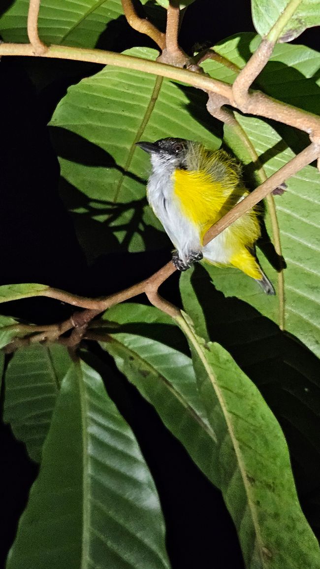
Distance of the green leaf located at (115, 151) from the lens, in inches?
12.7
How far into the scene is the bird located at (202, 205), counting from the camera, in inches?
13.7
Estimate the distance that separates the green leaf located at (115, 151) and the bird located at (202, 205). [inches]
1.9
How far does the camera sit from the spot at pixel (283, 333), in inches?
11.8
Between the spot at pixel (39, 217) and the spot at pixel (113, 139), what's the distance, in inches?
3.0
Camera distance of the spot at pixel (113, 139), in inches?
12.6
